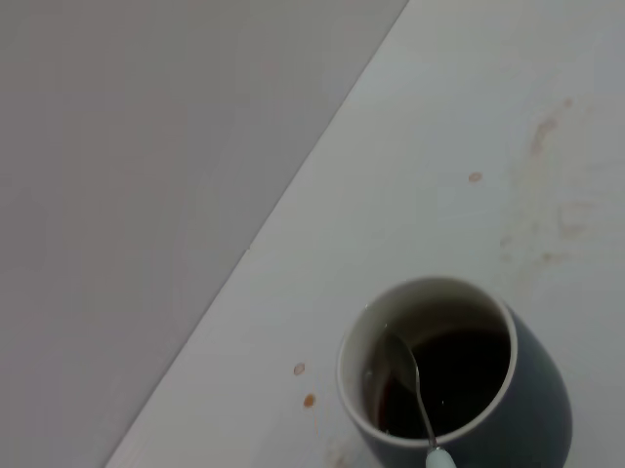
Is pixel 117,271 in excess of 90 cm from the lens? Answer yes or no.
No
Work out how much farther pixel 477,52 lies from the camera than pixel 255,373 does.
About 9.8 cm
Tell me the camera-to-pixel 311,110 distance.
About 52.9 cm
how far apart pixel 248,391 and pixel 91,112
About 20.8 cm
